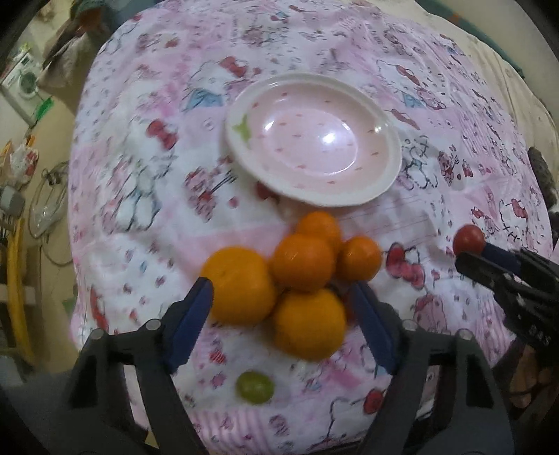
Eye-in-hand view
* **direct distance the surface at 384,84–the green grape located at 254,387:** 434 millimeters
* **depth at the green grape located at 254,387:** 133 millimeters
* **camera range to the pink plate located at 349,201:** 185 millimeters
